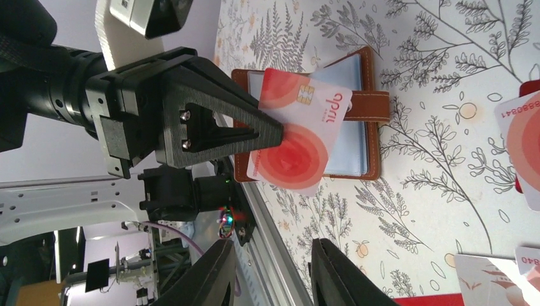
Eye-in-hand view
Query: How big is the gap between the gripper tips and the held card at <299, 127>?
a. 6.0 cm
b. 9.7 cm
Result: b.
